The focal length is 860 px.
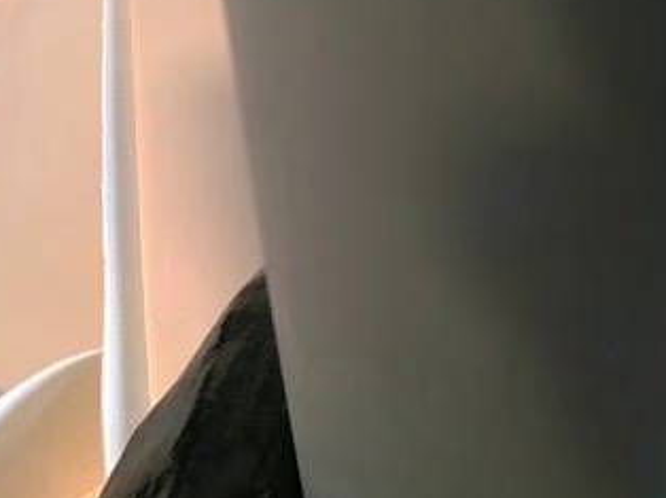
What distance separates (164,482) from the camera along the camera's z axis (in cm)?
6.5

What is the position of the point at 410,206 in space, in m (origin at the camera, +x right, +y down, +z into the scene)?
(0.005, -0.003, 0.051)

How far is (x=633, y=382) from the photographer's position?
0.052 meters

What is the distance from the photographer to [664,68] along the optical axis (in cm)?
4.2

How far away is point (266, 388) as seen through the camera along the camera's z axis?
0.227 feet

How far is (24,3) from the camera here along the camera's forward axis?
299mm

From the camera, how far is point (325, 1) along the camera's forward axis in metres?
0.048

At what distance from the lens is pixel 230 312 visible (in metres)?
0.077

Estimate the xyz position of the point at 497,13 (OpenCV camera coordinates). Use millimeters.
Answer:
(9, -12, 43)

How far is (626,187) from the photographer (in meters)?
0.046

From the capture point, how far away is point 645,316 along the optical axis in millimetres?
50

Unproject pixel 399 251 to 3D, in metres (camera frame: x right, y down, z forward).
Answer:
(0.004, 0.000, 0.053)
